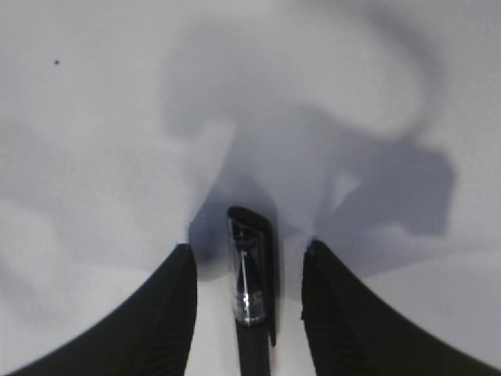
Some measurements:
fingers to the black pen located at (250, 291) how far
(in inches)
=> 0.4 inches.
